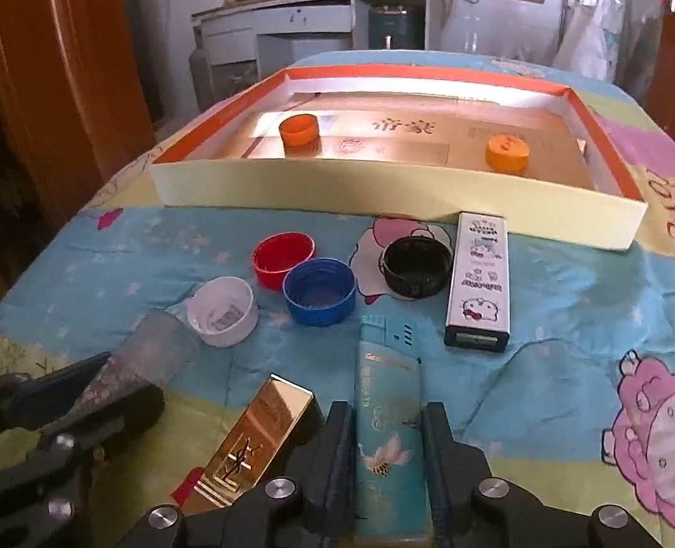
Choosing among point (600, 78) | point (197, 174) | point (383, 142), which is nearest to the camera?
point (197, 174)

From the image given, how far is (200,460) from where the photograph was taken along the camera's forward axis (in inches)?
4.74

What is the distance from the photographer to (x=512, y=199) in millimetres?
176

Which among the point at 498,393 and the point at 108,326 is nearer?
the point at 498,393

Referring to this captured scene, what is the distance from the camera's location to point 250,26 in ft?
5.194

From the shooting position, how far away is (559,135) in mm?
265

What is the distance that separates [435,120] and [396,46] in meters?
1.569

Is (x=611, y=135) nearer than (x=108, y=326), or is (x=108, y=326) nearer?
(x=108, y=326)

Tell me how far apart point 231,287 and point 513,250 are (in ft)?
0.438

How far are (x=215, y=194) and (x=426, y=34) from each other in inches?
61.97

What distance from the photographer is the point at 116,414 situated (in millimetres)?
114

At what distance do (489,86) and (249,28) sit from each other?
1727 millimetres

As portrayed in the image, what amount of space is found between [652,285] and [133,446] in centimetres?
24.8

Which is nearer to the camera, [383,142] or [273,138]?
[383,142]

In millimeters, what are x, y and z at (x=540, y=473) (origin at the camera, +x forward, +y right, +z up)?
(100, 64, -63)

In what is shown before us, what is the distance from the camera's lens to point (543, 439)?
0.354ft

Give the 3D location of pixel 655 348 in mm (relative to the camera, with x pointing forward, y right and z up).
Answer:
(124, 136, -29)

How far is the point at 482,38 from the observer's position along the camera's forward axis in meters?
1.635

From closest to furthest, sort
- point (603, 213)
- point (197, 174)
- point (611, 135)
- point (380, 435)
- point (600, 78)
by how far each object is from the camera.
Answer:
point (380, 435) < point (603, 213) < point (197, 174) < point (611, 135) < point (600, 78)

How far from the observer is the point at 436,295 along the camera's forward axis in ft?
0.533

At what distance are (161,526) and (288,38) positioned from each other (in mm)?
2196

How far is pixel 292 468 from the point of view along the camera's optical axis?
0.086m

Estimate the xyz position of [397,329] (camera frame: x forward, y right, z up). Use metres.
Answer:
(0.139, 0.022, -0.020)
